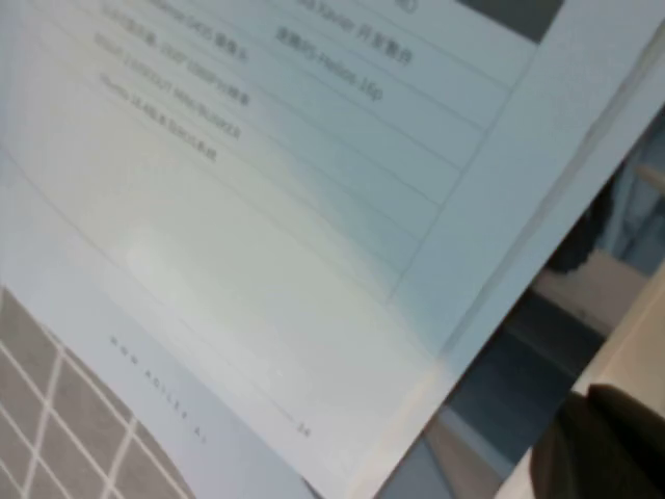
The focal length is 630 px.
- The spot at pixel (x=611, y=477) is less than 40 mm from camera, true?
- nope
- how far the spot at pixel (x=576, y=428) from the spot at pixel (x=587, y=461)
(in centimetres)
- 1.0 cm
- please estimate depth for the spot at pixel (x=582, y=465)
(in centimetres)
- 8.6 cm
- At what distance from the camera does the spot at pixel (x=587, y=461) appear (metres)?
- 0.087 m
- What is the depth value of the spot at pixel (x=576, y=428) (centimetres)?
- 9.7 cm
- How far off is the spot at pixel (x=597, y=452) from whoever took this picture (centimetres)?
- 8.9 cm
